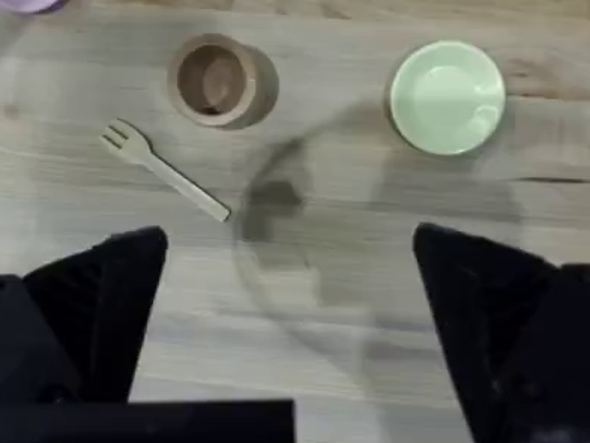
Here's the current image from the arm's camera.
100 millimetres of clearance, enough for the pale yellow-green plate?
Yes
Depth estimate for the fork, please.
414 millimetres
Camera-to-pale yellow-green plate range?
393 millimetres
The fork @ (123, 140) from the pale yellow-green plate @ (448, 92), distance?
241 millimetres
